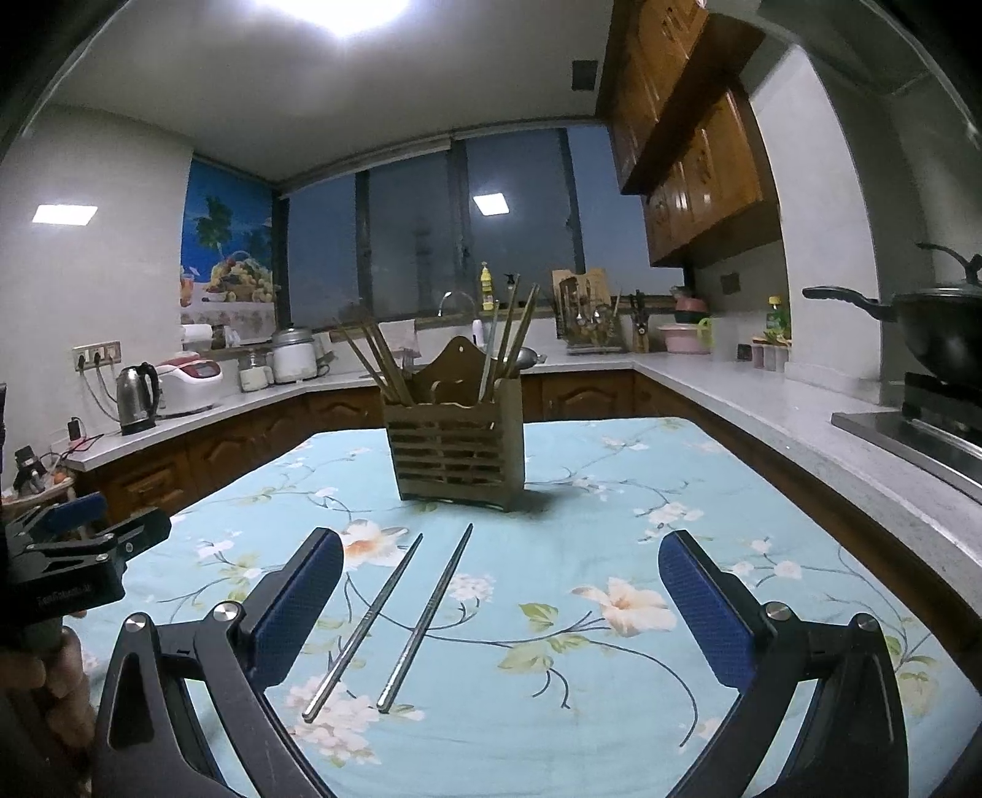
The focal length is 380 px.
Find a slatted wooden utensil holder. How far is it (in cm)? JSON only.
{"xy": [458, 447], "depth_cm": 39.9}
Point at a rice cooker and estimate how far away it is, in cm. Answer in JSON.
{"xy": [294, 361], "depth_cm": 181.6}
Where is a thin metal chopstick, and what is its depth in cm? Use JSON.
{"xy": [332, 677], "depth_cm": 17.3}
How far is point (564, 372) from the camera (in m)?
1.41
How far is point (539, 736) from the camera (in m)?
0.14
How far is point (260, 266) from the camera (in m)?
2.00
